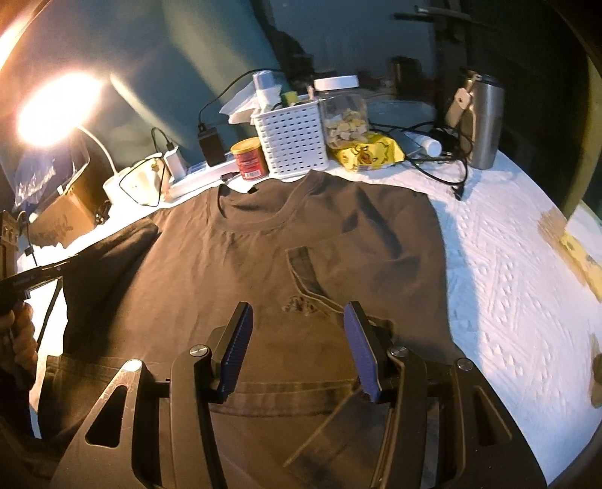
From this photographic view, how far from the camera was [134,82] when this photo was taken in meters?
0.259

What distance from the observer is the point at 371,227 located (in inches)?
8.83

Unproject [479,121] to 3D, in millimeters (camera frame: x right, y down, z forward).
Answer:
(273, -187, 231)

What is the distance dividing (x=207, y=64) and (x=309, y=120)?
210 millimetres

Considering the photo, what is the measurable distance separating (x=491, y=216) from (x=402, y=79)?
0.462 meters

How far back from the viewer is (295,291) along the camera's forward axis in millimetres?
207

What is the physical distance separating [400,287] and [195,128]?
1.403 ft

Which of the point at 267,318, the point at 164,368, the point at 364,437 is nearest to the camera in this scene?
the point at 164,368

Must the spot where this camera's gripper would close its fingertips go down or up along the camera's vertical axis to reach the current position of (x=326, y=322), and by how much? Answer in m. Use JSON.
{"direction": "down", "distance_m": 0.026}

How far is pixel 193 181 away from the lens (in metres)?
0.397

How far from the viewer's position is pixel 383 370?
68mm

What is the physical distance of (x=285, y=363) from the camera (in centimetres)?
16.2

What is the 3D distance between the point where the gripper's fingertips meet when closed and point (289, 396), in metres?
0.072

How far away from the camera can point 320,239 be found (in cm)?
24.1

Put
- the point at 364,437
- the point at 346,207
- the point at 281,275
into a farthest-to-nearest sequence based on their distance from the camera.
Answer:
the point at 346,207 > the point at 281,275 > the point at 364,437

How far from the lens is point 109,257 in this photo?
250 millimetres

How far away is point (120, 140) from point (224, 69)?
0.965ft

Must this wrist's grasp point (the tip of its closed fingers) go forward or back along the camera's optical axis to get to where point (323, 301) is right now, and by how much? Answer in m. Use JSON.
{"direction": "forward", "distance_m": 0.063}

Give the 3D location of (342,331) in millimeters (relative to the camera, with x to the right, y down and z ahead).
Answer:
(34, 68, 172)

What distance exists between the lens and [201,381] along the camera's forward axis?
63mm

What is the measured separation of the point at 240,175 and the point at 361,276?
1.021ft

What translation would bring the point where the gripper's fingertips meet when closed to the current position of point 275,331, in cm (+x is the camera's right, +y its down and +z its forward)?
(-2.1, 3.5, 5.4)

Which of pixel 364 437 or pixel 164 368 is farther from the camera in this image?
pixel 364 437

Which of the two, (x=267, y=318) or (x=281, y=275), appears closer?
(x=267, y=318)

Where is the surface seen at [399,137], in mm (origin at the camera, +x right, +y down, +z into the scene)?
(176, -188, 348)

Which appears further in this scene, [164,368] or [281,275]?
[281,275]

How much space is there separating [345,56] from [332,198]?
0.403 m
